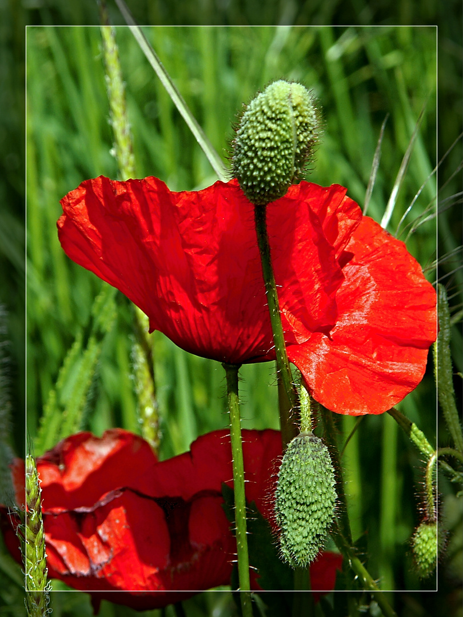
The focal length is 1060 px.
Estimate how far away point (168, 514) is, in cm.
23.2
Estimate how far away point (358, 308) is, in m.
0.214
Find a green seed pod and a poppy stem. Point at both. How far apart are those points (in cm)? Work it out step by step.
Green seed pod: at (304, 499), depth ≈ 18.7 cm
Poppy stem: at (276, 326), depth ≈ 19.6 cm
Gap across the image ≈ 3.1 cm
Depth gap = 19.6 - 18.7 = 0.9 cm
Total distance = √(gap across the image² + depth gap²) = √(3.1² + 0.9²) = 3.2 cm
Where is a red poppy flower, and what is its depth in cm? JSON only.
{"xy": [224, 284], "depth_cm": 20.8}
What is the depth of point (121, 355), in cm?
28.9
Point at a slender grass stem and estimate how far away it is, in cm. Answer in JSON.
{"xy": [124, 172], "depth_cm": 24.9}
